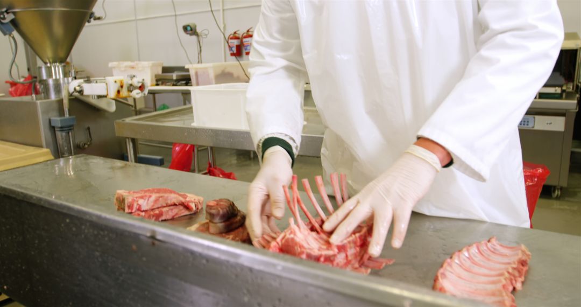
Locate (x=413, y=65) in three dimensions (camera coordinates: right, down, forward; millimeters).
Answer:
(305, -217, 1060)

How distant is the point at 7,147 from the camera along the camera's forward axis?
7.32 feet

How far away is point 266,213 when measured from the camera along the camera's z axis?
107 cm

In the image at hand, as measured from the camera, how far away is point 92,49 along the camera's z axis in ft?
21.2

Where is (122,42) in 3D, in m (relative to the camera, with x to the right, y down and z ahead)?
(-2.36, -1.56, 6.02)

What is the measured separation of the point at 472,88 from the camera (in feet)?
2.89

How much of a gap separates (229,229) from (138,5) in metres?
5.44

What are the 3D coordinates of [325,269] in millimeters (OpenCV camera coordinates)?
(47, 154, 570)

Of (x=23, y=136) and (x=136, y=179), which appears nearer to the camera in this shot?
(x=136, y=179)

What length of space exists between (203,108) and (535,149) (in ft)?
8.18

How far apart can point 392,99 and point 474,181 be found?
0.30m

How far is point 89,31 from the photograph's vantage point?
21.0ft

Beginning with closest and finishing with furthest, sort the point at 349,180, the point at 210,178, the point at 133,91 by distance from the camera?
1. the point at 349,180
2. the point at 210,178
3. the point at 133,91

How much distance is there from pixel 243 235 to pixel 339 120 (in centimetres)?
42

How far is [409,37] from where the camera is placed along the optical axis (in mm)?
1046

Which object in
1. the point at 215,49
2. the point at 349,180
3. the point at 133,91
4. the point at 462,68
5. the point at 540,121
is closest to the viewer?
the point at 462,68

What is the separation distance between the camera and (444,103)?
35.2 inches

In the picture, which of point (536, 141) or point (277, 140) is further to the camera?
point (536, 141)

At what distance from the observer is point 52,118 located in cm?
215

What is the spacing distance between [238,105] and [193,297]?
148 cm

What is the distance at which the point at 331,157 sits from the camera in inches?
54.9

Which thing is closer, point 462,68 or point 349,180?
point 462,68

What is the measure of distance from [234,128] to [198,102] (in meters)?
0.26
